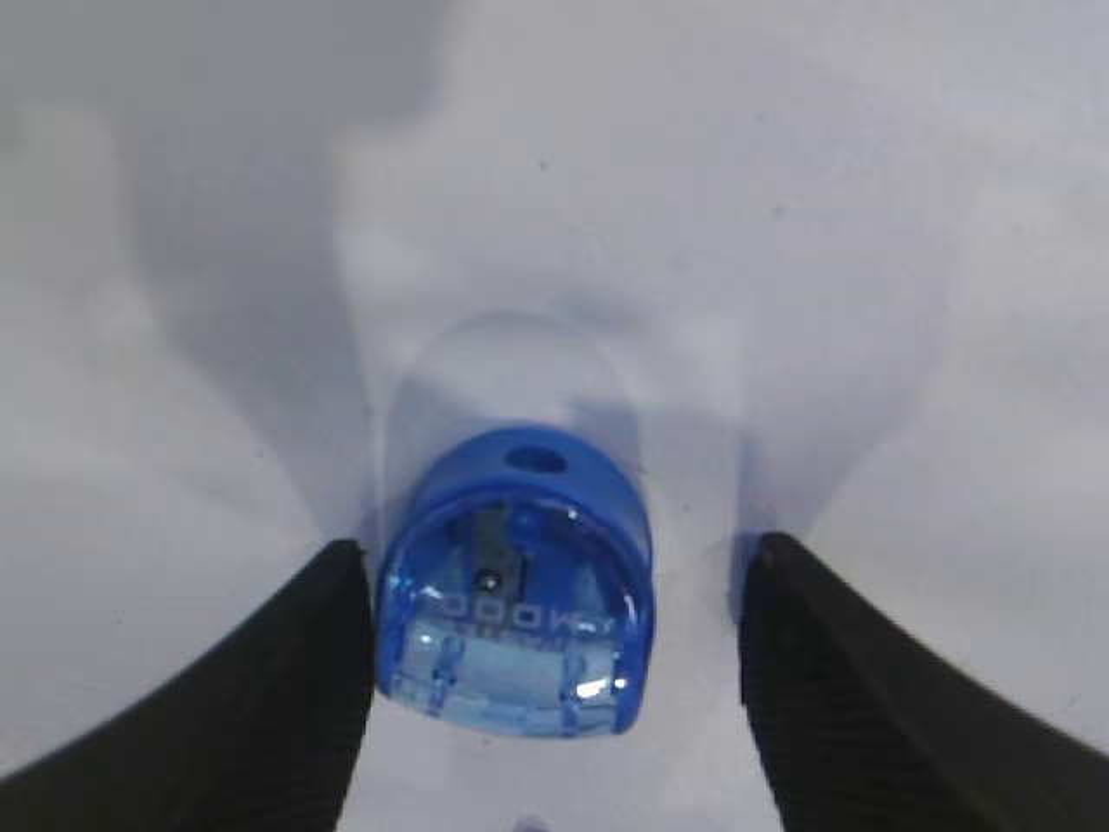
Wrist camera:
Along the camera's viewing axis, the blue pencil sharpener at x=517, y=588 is 10.5cm out.
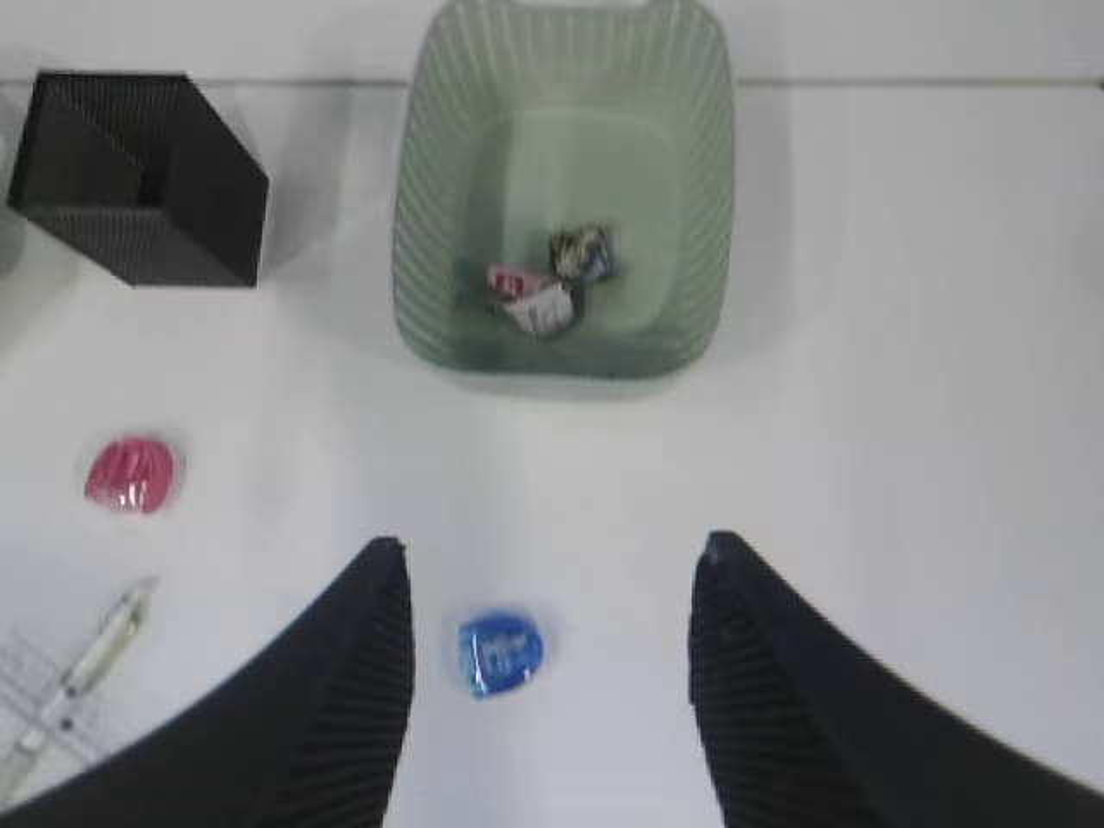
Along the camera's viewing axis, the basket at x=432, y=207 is 44.8cm out.
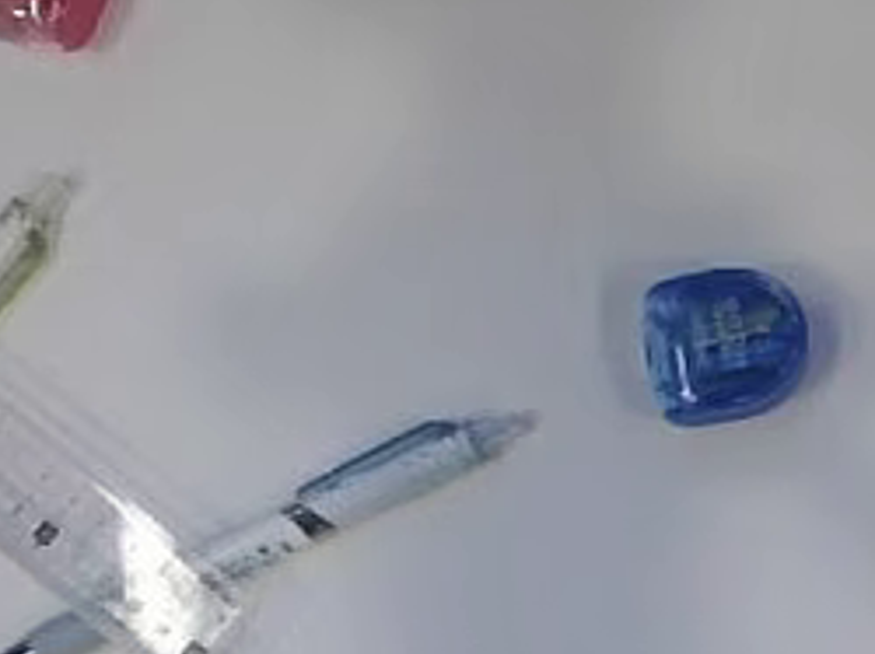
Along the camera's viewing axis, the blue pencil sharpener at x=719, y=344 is 42.1cm out.
